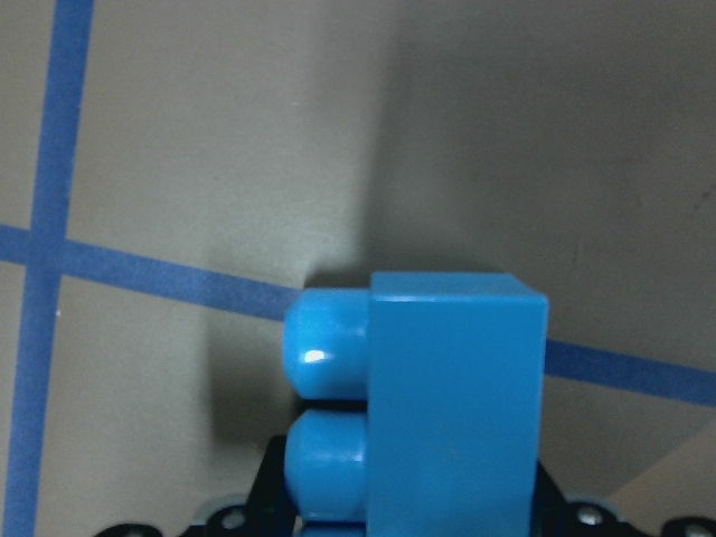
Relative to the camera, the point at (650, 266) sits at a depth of 0.14 metres.
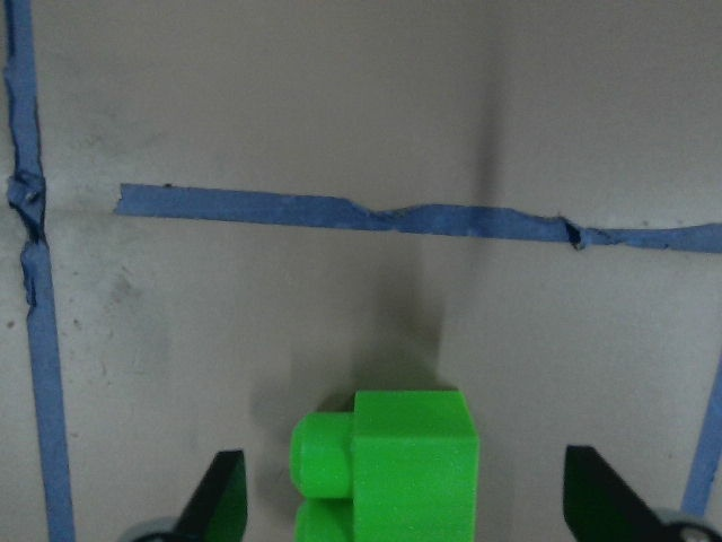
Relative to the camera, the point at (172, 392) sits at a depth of 0.19 metres.
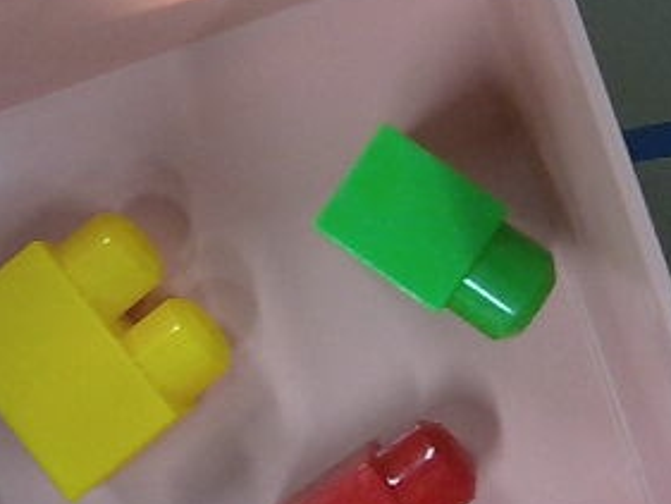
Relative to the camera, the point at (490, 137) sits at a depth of 0.33 metres.
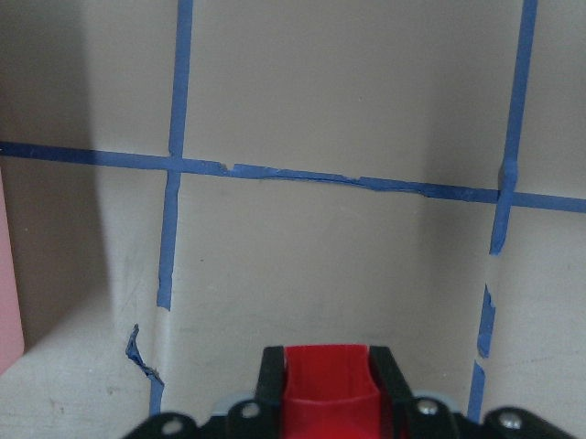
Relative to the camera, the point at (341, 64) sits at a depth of 0.29 metres.
